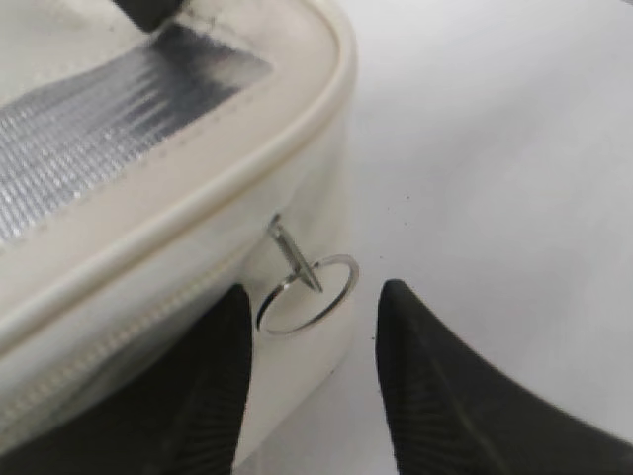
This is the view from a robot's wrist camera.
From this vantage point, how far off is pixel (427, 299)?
roughly 189 millimeters
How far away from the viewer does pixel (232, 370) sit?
roughly 100 millimeters
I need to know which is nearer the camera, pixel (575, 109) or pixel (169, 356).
pixel (169, 356)
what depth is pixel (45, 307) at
roughly 72 millimeters
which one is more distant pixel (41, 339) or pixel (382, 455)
pixel (382, 455)
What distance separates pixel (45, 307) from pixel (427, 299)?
roughly 145 millimeters
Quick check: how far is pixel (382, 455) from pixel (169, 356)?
roughly 108 millimeters
